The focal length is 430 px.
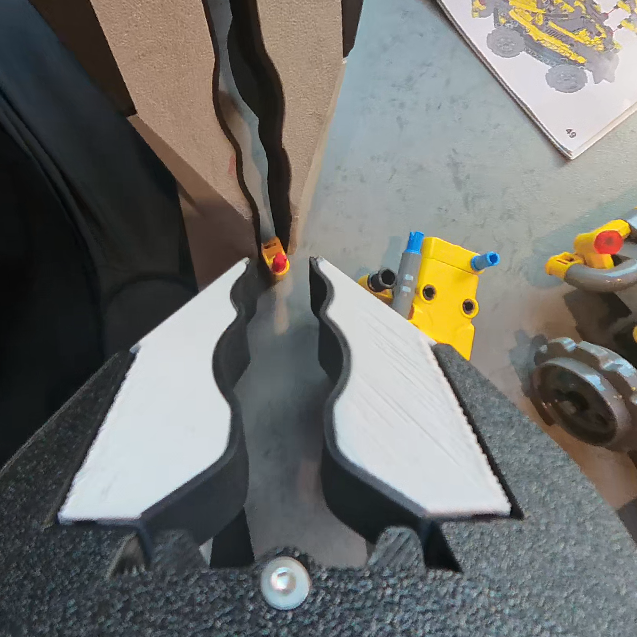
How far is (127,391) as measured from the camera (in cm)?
8.2

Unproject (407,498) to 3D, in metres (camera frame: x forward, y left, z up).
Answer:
(0.068, -0.013, -0.027)

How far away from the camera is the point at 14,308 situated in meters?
0.172

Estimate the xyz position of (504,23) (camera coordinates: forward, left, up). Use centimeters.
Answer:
(18.3, -7.6, 12.3)

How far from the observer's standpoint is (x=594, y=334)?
174 mm

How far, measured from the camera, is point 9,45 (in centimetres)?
25.7

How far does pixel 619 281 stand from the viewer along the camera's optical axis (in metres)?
0.143

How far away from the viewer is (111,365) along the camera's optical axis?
0.088 m

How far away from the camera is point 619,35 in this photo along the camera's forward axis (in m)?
0.189

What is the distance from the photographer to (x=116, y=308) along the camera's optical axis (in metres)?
0.242

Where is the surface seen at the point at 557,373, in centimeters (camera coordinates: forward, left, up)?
(15.2, -7.9, -1.8)

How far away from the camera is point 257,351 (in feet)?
0.514
